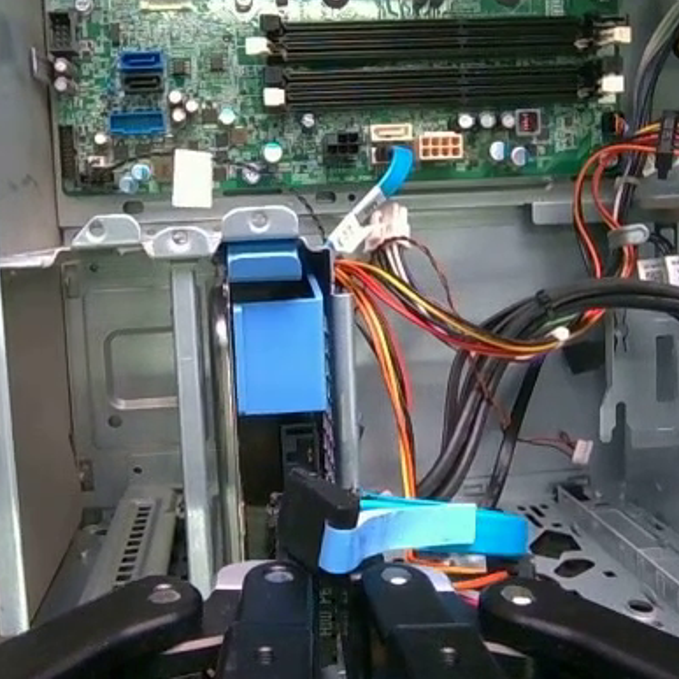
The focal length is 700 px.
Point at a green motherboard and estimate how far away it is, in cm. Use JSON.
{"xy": [265, 2], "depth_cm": 29.3}
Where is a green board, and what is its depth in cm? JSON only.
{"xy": [183, 16], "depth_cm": 29.1}
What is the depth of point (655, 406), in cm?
27.3
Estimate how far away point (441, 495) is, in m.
0.254
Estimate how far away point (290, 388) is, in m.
0.161
